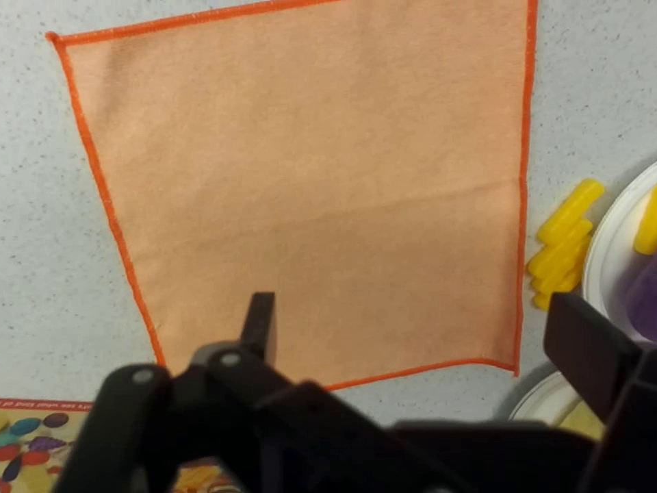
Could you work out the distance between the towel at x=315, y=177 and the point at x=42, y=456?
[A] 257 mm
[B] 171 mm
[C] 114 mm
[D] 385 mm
A
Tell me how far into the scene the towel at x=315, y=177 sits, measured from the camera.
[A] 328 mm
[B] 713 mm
A
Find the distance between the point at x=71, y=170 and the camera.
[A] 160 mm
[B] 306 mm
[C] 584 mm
B
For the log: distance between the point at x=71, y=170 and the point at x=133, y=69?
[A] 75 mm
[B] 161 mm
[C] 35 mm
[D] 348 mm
A
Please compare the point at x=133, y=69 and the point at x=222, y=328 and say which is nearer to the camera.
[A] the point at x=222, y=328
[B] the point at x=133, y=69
B
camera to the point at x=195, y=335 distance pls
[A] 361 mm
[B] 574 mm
A
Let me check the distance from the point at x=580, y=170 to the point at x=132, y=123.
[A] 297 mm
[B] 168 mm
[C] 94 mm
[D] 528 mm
A
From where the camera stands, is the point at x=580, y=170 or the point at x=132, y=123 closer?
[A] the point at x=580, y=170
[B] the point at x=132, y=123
B
